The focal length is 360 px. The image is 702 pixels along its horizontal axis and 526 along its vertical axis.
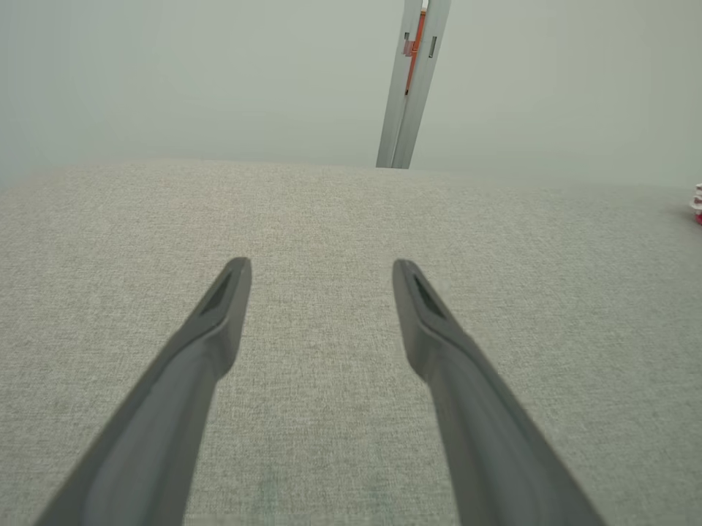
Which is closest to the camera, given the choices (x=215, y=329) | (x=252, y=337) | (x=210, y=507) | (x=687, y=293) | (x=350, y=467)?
(x=215, y=329)

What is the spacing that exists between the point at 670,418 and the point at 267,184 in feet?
1.176

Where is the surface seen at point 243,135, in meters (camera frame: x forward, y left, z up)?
(0.695, 0.218, 0.261)

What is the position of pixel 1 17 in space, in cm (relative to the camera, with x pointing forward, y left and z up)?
(50.7, 60.3, 42.7)

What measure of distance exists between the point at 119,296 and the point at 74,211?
139 millimetres

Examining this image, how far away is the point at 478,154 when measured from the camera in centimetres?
79.0

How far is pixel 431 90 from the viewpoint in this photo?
694 mm

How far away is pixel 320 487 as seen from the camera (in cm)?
16.1

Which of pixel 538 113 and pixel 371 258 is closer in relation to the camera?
pixel 371 258

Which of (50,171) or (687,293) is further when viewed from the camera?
(50,171)

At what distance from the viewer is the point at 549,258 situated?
1.040 ft

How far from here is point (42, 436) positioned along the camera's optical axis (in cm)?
15.2

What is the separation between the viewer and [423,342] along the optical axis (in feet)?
0.276

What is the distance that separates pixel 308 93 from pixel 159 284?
55.2cm

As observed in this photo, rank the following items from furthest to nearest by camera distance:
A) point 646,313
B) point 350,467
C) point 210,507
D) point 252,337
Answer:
point 646,313
point 252,337
point 350,467
point 210,507

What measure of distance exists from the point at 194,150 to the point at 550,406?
0.727 m

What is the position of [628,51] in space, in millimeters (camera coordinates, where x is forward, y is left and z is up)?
(694, -528, 404)

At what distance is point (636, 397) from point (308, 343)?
19.6cm

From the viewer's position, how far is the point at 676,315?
0.284m

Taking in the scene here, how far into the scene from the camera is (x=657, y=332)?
0.879 ft

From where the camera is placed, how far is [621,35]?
674 millimetres

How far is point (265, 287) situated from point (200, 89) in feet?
1.857
